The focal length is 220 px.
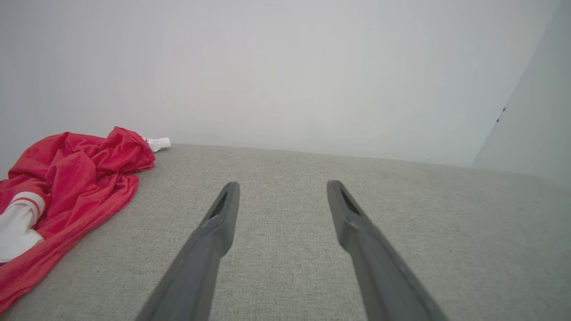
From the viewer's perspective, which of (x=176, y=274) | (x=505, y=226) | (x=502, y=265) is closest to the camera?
(x=176, y=274)

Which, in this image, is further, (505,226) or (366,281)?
(505,226)

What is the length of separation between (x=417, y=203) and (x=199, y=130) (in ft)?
1.752

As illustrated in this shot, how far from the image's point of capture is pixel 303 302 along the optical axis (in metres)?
0.196

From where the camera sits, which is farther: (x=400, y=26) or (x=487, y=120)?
(x=487, y=120)

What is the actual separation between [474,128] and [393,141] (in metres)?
0.256

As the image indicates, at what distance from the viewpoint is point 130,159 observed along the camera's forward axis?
314 millimetres

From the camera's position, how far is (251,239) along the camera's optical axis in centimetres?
24.9

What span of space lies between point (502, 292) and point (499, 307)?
2.0cm

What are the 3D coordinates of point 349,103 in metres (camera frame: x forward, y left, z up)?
(0.592, -0.178, 0.140)

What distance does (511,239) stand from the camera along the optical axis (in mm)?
273

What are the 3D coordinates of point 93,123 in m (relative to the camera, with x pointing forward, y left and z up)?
(0.589, 0.526, 0.088)

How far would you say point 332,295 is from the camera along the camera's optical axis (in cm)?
20.2

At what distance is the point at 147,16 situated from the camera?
47.1cm

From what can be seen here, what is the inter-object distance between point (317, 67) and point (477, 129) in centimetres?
54.1

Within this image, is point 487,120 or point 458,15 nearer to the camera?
point 458,15

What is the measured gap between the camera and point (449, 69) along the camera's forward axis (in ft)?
1.851

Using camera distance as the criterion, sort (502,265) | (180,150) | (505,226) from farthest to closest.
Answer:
(180,150)
(505,226)
(502,265)

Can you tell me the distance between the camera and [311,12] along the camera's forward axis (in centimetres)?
48.2

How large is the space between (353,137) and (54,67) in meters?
0.809

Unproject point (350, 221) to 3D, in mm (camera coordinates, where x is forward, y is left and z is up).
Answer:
(76, -23, -23)

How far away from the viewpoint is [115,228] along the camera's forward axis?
0.829 feet

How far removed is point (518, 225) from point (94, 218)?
557 millimetres
